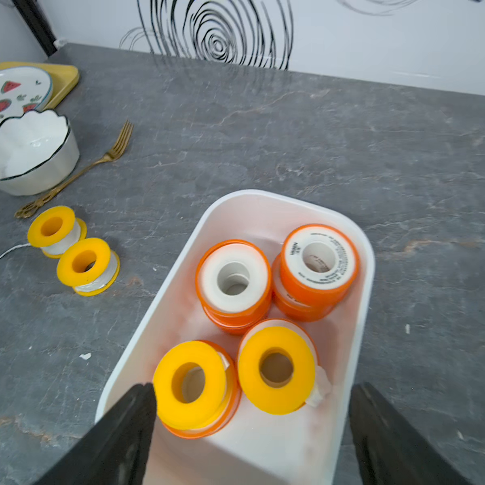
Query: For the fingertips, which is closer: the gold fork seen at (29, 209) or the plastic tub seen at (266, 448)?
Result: The plastic tub.
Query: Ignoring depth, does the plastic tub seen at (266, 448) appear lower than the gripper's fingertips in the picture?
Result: Yes.
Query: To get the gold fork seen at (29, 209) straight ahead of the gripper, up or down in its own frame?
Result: Down.
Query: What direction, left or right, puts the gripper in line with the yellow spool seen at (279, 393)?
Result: Right.
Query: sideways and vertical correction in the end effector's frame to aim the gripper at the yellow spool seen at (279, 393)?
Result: 2 centimetres right / 9 centimetres down.
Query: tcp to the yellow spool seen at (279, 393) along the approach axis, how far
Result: 7 centimetres.
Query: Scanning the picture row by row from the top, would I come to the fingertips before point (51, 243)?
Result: No.
